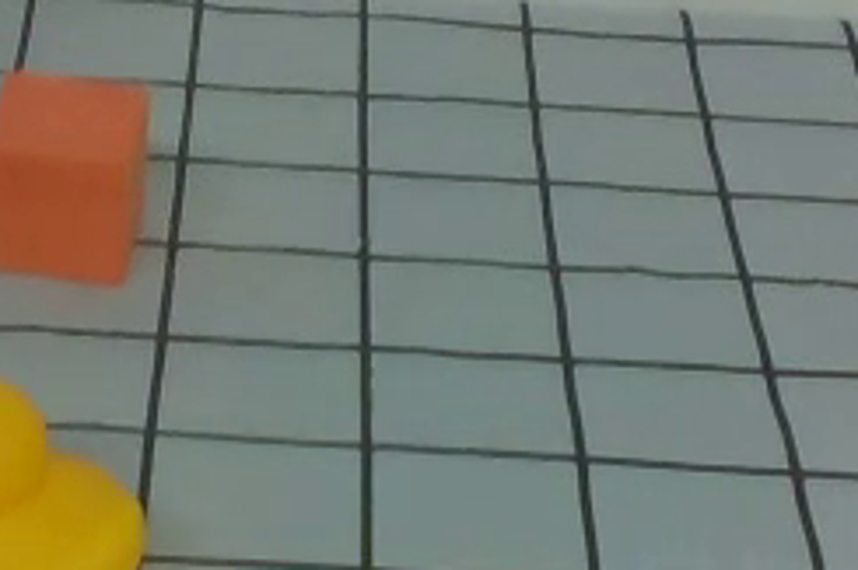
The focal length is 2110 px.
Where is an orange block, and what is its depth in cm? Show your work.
Pixel: (64, 138)
Edges: (49, 274), (72, 79)
Apparent size = sqrt((72 - 49)^2 + (274 - 79)^2) = 196 px
True size ≈ 4.3 cm
Depth = focal length * true size / apparent size = 2110 * 4.3 / 196 = 46.3 cm
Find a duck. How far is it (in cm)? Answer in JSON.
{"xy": [19, 536], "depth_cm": 38.3}
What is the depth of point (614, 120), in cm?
54.0
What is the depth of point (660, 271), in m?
0.493
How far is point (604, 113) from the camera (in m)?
0.543
